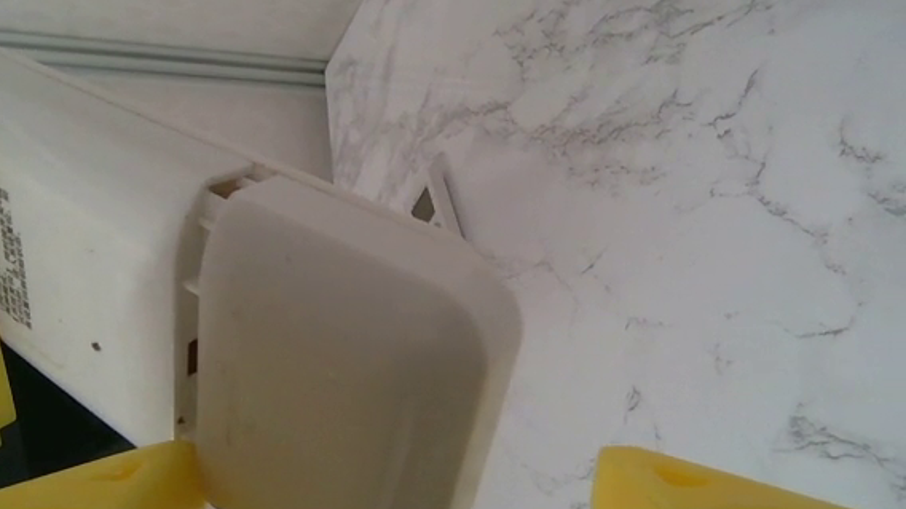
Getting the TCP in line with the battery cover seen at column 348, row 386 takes 0.6 centimeters left and 2.8 centimeters up.
